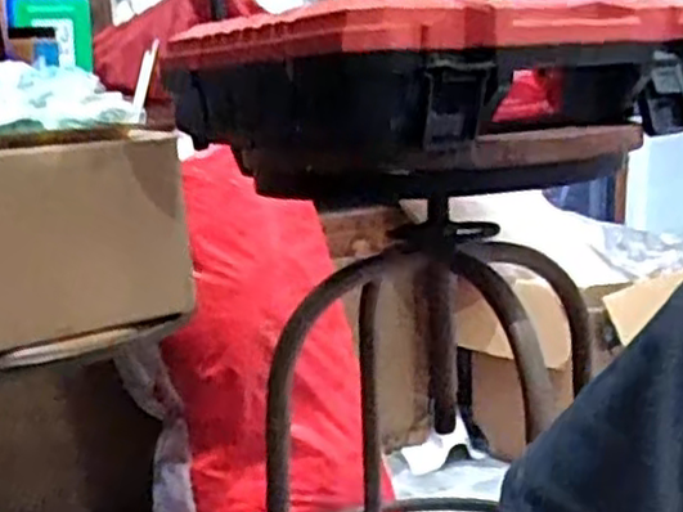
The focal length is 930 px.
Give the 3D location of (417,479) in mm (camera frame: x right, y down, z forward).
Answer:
(156, 457, 1857)

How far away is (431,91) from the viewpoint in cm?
61.8

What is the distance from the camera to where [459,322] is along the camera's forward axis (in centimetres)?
176.7

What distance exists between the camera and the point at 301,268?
1403 mm

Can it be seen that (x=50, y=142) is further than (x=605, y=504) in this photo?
Yes

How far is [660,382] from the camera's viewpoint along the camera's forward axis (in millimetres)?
310

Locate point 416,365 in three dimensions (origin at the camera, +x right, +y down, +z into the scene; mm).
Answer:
(150, 220, 1833)

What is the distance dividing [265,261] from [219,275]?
0.072 meters

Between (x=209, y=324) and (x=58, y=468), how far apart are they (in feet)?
1.397

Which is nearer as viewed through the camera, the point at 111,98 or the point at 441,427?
the point at 111,98

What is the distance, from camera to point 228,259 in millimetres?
1337

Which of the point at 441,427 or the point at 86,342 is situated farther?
the point at 441,427

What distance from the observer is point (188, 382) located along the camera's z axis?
4.318 feet

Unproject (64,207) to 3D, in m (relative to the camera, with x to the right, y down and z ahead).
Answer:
(-0.277, -0.046, 0.954)

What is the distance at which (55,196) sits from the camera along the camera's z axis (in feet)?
3.102

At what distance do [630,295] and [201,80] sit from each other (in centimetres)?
111.2

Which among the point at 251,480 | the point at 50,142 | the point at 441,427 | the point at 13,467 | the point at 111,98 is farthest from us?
the point at 441,427

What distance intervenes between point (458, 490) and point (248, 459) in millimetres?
645

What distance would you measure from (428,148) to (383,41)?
3.30 inches

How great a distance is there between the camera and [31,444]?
4.764 feet

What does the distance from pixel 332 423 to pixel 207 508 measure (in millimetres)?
225

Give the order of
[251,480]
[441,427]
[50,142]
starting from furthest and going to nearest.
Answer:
1. [441,427]
2. [251,480]
3. [50,142]

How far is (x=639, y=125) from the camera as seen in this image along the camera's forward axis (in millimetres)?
759
